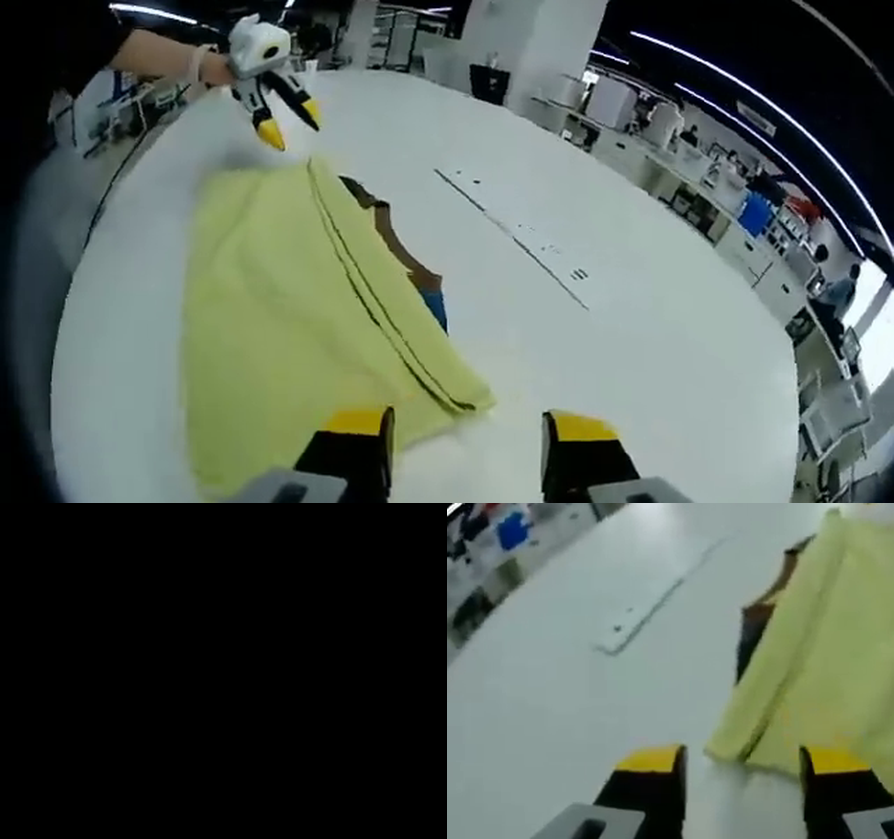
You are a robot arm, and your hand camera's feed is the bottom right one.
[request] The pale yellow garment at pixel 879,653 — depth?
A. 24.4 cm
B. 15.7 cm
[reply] B. 15.7 cm
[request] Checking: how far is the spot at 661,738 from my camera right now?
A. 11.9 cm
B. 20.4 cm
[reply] B. 20.4 cm
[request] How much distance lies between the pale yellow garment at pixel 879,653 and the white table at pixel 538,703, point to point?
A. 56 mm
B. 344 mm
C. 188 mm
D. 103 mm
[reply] B. 344 mm
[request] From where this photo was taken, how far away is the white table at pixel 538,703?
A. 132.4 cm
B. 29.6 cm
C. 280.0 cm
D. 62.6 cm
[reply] B. 29.6 cm
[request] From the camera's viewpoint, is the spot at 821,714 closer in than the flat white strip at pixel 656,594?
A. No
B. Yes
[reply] B. Yes
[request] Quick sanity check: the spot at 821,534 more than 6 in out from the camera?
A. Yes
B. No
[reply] A. Yes
